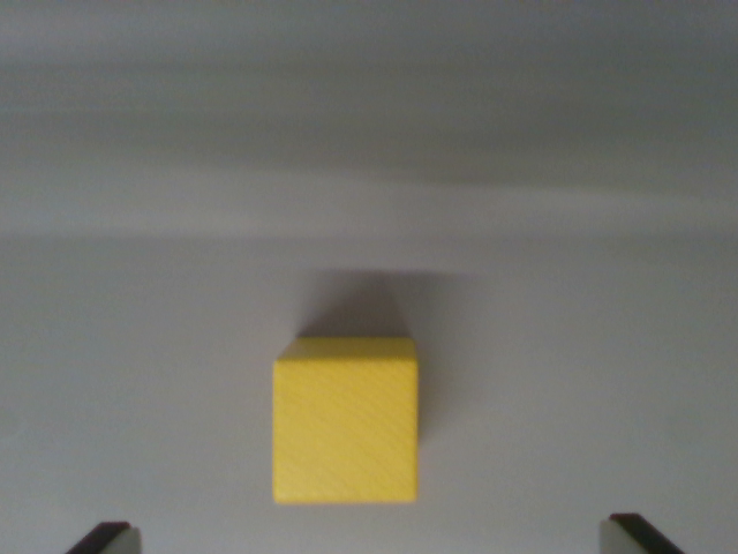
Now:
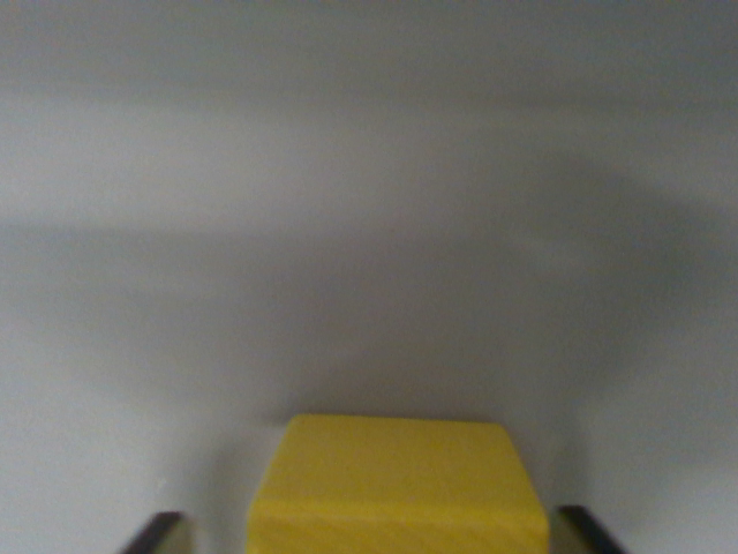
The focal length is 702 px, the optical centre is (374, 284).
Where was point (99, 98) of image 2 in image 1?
[183, 174]
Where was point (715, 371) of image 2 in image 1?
[516, 303]
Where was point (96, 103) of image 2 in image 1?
[181, 176]
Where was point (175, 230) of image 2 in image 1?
[224, 241]
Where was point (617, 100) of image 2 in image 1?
[451, 163]
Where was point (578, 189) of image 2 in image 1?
[435, 210]
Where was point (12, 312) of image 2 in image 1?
[136, 289]
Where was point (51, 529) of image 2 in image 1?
[158, 411]
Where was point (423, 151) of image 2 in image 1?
[353, 193]
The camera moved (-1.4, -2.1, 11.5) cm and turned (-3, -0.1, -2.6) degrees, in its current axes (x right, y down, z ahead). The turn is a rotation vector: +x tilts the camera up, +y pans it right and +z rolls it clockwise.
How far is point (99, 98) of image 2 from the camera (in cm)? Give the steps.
In image 1: (183, 174)
Lens distortion: small
Corrected for the turn = (183, 174) rotated by (3, 0.1, 2.6) degrees = (188, 127)
Disparity in x = 188 - 99 = 89 px
Pixels from centre = 188 - 374 = -186 px
Depth = (focal length × move right - pixels from centre × move ahead) / disparity = (702 × (-1.4) - (-186) × 11.5) / 89 = (-982.8 - (-2139)) / 89 = 1156.2 / 89 = 13.0 cm
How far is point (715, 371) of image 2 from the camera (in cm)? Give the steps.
In image 1: (516, 303)
Lens distortion: small
Corrected for the turn = (516, 303) rotated by (3, 0.1, 2.6) degrees = (517, 273)
Disparity in x = 517 - 715 = -198 px
Pixels from centre = 517 - 374 = 143 px
Depth = (focal length × move right - pixels from centre × move ahead) / disparity = (702 × (-1.4) - 143 × 11.5) / (-198) = (-982.8 - 1644.5) / (-198) = -2627.3 / (-198) = 13.3 cm
